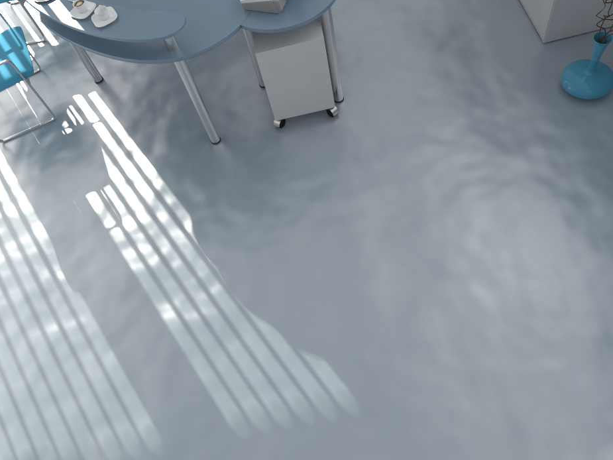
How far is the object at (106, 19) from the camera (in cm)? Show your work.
Edge pixels: (91, 17), (117, 17)
Physical span ≈ 12.6 cm
Apparent span = 117 - 91 = 26 px
Focal length ≈ 590 px
Depth = focal length × physical span / apparent span = 590 × 12.6 / 26 = 285.9 cm
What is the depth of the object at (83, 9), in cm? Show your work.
Edge pixels: (70, 11), (93, 10)
Physical span ≈ 11.4 cm
Apparent span = √((93 - 70)² + (11 - 10)²) = 23 px
Depth = focal length × physical span / apparent span = 590 × 11.4 / 23 = 292.4 cm
